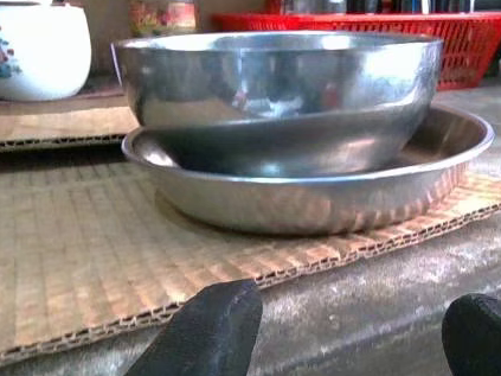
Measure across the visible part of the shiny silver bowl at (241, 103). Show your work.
Actual size ≈ 12.6 cm
Edge pixels: (129, 103), (429, 103)
Size in the image = 429 - 129 = 300 px
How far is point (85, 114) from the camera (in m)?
0.361
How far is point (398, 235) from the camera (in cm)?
18.0
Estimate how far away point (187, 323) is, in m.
0.081
